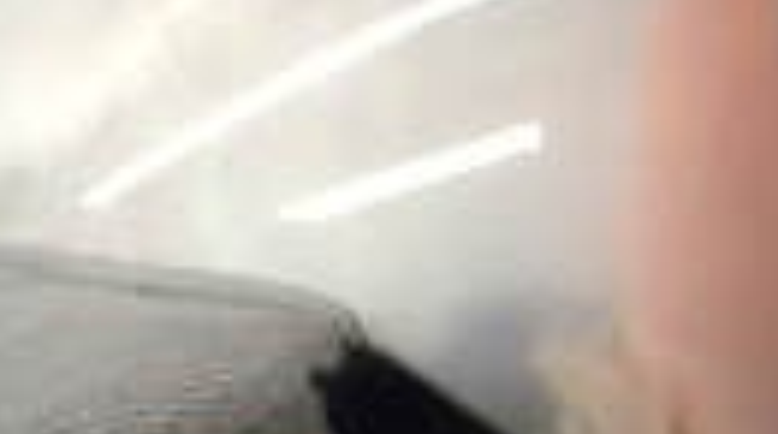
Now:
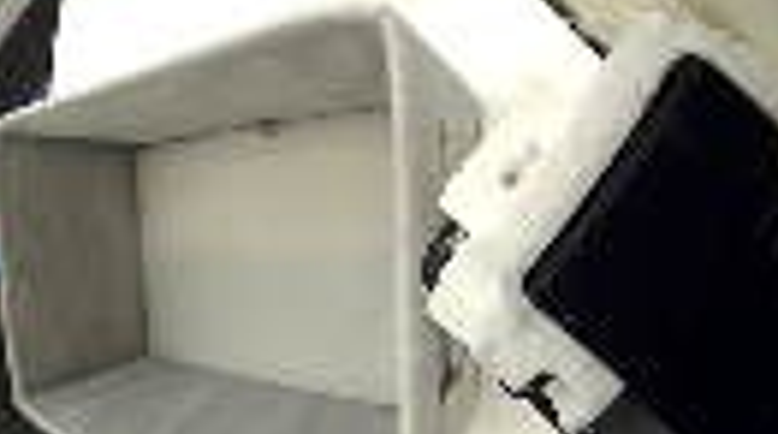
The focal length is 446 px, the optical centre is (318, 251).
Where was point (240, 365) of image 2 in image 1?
out of view
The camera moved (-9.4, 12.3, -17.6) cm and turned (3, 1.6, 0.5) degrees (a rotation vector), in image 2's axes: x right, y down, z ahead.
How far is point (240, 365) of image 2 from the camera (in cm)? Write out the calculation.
Match in image 1: out of view, so can't triangulate
Estimated depth ≈ 38.4 cm
